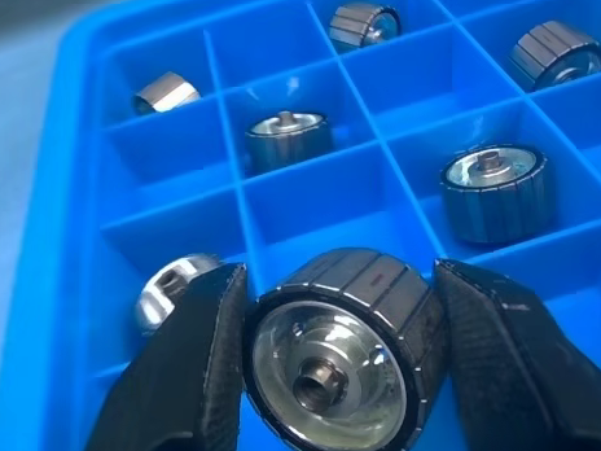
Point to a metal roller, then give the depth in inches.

(343, 368), 3.6 inches

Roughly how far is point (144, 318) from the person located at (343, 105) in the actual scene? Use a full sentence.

I don't see a person.

